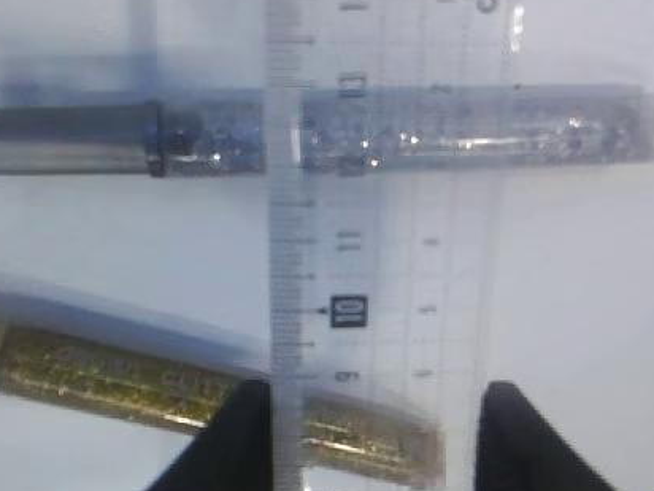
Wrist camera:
Seen from the camera, the spot at 140,43 lies at a depth of 14.1 centimeters.
From the camera's viewpoint, the closer of the spot at 0,221 and the spot at 148,466 is the spot at 0,221.
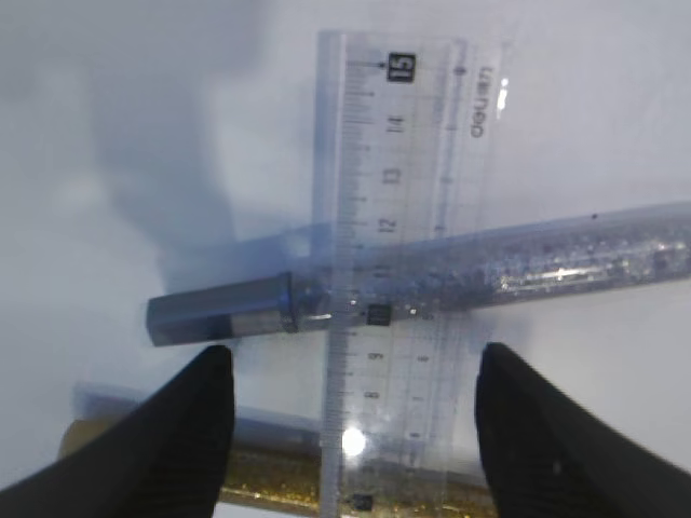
Seen from the camera, the spot at 483,303 lies at a depth of 11.5 centimeters.
From the camera's viewpoint, the closer of the spot at 549,391 and the gold glitter glue tube @ 269,479 is the spot at 549,391.
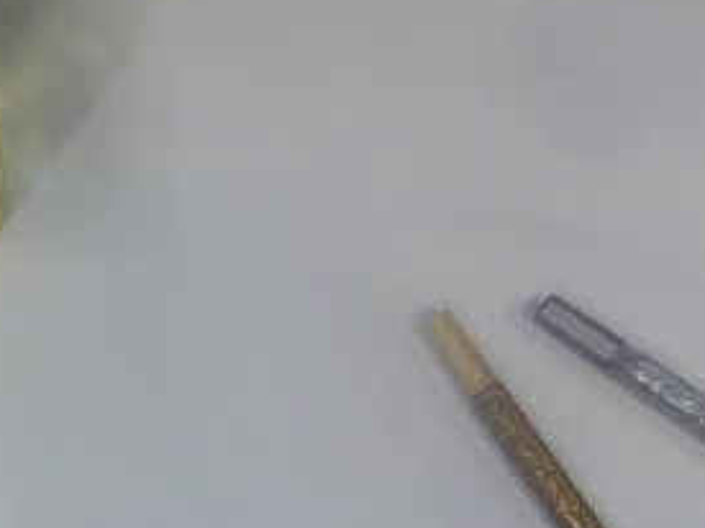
Seen from the camera, the spot at 52,147 lies at a depth of 47.0 centimeters.
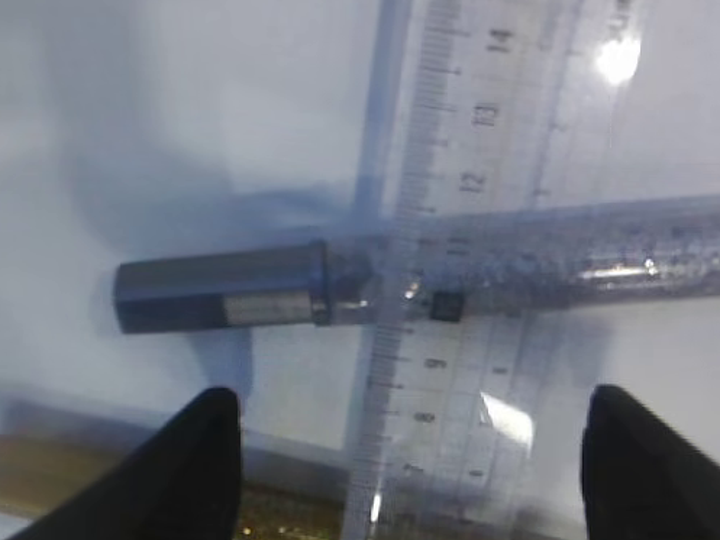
Seen from the camera, the spot at 139,362 lies at a depth of 12.7 centimeters.
